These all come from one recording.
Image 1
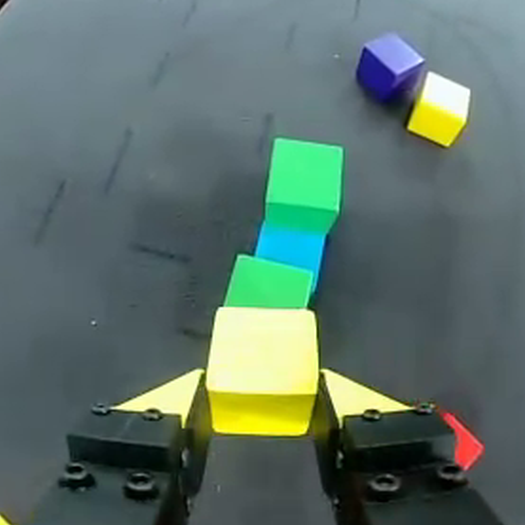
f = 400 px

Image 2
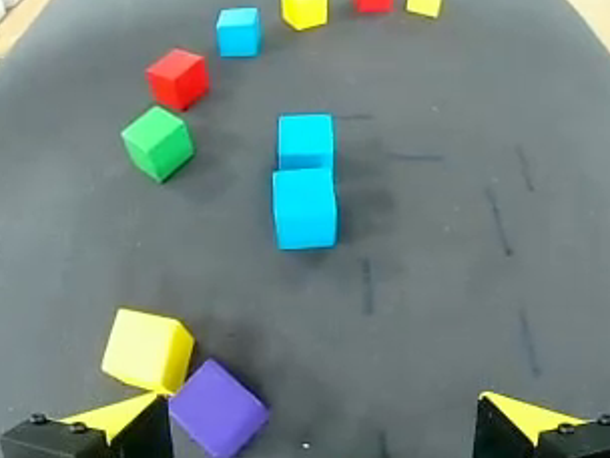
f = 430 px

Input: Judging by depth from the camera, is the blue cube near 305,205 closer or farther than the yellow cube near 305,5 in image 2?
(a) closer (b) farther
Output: a
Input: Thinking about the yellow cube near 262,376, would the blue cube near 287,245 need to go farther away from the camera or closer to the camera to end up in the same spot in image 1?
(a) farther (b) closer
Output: b
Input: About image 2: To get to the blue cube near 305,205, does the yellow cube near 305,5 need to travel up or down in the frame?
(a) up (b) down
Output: b
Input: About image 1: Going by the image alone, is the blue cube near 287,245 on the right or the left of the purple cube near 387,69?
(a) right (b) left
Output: b
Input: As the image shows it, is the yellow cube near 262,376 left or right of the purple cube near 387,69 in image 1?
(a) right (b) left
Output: b
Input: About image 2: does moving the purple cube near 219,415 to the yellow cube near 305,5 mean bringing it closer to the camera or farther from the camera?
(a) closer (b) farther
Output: b
